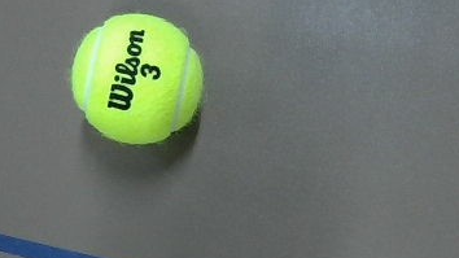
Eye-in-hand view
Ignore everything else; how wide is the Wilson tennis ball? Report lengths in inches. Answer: 2.5 inches.
